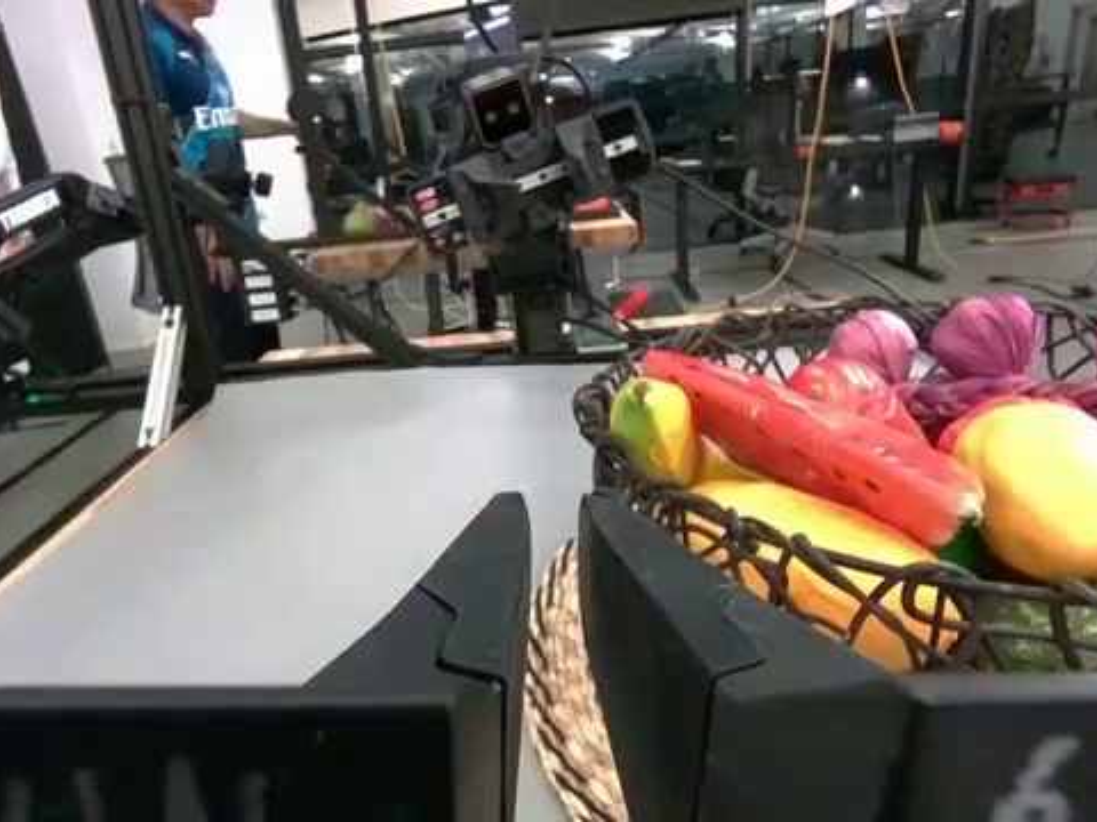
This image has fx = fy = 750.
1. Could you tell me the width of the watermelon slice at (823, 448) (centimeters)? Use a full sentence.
Side to side, the width of the watermelon slice at (823, 448) is about 3.5cm.
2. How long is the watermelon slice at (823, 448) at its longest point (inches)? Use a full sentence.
The maximum extent of the watermelon slice at (823, 448) is roughly 5.2in.
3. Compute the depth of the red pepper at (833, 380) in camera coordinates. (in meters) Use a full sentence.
In camera coordinates, the red pepper at (833, 380) has a depth of 0.339m.
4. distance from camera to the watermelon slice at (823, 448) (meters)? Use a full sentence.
The z-distance from the camera to the watermelon slice at (823, 448) is 0.279m.
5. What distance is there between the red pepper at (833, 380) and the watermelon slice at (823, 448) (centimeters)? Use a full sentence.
The estimated distance from the watermelon slice at (823, 448) to the red pepper at (833, 380) is 7.3cm.
